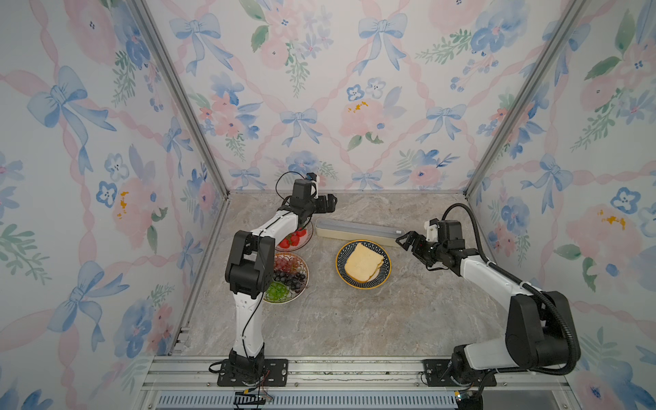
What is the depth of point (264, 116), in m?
0.98
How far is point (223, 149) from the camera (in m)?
1.09
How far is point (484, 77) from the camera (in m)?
0.87
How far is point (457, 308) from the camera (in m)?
0.89
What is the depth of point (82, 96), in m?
0.54
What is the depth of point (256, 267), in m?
0.56
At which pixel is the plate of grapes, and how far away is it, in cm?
(292, 273), 92.9 cm
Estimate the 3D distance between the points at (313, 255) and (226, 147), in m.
0.59
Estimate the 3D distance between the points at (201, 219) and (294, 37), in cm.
76.9
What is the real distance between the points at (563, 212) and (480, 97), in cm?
47.3
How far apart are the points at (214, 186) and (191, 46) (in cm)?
56.5
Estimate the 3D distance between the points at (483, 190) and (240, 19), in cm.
114.5
